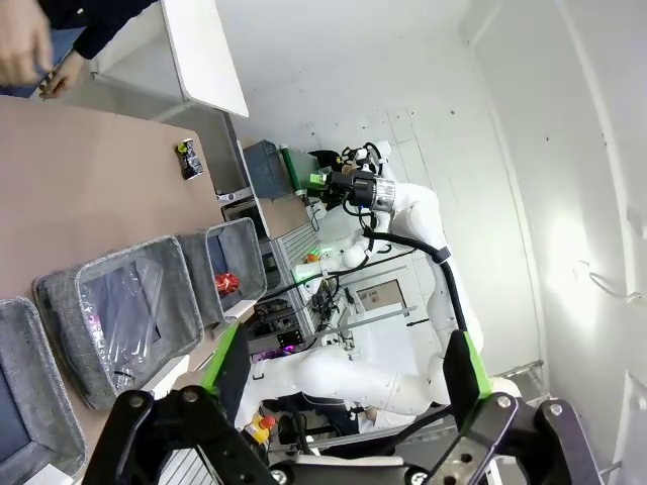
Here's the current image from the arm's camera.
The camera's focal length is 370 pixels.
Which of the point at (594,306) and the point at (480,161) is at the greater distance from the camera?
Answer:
the point at (480,161)
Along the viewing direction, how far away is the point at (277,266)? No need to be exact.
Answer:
1.9 m
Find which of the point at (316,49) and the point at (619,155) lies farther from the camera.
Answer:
the point at (316,49)
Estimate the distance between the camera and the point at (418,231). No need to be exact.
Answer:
0.8 m
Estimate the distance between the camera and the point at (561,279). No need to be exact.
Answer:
2.6 m
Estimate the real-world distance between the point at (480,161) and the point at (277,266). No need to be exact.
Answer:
2.2 m
